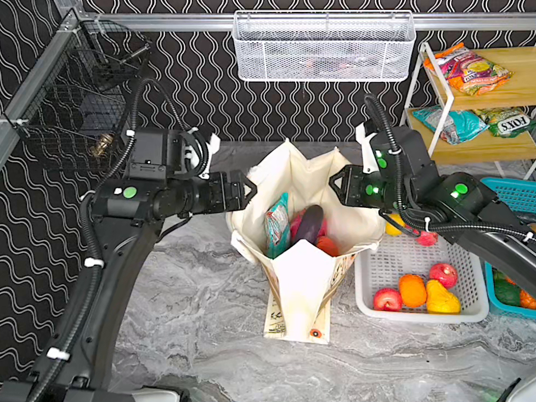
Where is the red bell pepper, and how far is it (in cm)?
(323, 242), 91.2 cm
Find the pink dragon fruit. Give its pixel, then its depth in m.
(295, 221), 0.959 m
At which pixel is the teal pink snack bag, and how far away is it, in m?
(277, 219), 0.875 m
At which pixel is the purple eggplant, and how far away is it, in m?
(313, 216), 0.932 m
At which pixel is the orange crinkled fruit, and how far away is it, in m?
(413, 287), 0.882 m
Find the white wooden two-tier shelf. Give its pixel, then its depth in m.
(500, 102), 0.861 m
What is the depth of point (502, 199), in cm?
103.3
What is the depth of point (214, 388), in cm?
80.9
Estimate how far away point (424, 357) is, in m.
0.851
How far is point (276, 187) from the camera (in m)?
0.865
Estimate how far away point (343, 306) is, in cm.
91.4
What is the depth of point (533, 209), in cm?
103.4
